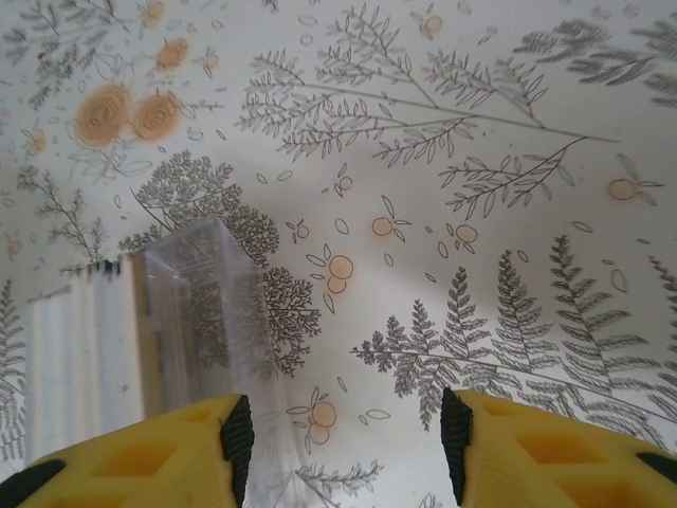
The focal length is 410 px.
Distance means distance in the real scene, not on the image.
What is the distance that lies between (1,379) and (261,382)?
0.550 ft

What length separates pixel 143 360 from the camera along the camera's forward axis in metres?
0.120

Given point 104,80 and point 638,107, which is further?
point 104,80

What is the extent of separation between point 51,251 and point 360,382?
193mm

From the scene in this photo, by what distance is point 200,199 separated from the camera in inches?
8.13

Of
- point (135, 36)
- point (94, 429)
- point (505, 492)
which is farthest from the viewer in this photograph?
point (135, 36)

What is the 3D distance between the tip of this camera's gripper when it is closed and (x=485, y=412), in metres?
0.031

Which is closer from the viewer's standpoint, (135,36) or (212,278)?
(212,278)

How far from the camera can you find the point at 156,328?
0.422 feet

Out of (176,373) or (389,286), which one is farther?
(389,286)

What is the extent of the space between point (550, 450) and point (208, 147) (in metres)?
0.196

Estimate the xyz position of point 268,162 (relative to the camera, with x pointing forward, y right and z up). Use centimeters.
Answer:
(19.8, -3.5, 4.4)

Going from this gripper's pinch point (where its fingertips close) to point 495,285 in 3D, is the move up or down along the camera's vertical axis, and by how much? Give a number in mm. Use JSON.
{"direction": "up", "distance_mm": 24}

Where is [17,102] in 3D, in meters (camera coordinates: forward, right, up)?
(0.271, -0.215, 0.101)

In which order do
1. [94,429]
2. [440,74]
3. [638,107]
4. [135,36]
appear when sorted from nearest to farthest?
1. [94,429]
2. [638,107]
3. [440,74]
4. [135,36]

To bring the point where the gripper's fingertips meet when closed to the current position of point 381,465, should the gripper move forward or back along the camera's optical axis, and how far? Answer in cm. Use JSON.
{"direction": "forward", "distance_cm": 6.1}

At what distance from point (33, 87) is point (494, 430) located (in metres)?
0.334

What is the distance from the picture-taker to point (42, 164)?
25.1 cm

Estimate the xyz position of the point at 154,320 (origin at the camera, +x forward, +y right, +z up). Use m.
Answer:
(0.129, -0.059, -0.021)

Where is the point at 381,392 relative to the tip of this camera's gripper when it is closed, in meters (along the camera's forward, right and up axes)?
(0.067, 0.014, -0.018)

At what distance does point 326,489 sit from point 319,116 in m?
0.160

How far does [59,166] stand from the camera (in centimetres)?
24.5

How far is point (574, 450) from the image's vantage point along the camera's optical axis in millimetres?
68

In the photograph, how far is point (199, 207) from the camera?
206 mm

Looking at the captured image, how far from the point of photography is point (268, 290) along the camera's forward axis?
0.604 ft

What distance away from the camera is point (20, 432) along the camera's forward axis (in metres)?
0.212

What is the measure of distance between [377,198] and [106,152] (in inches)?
6.48
